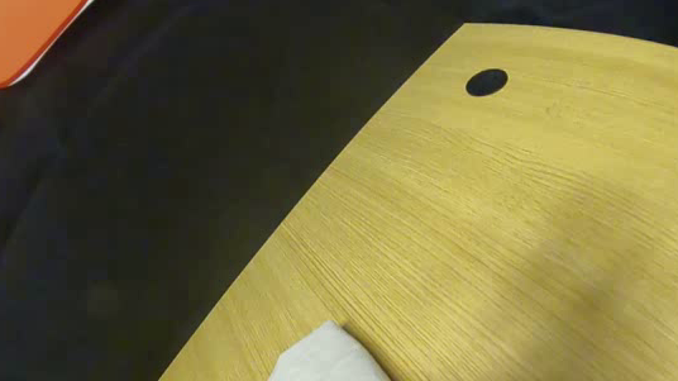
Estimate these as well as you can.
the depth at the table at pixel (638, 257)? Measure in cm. Approximately 22.5 centimeters
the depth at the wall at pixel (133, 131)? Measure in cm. Approximately 36.5 centimeters
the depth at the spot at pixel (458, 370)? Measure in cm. Approximately 25.9 centimeters
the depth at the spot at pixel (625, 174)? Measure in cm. Approximately 27.1 centimeters
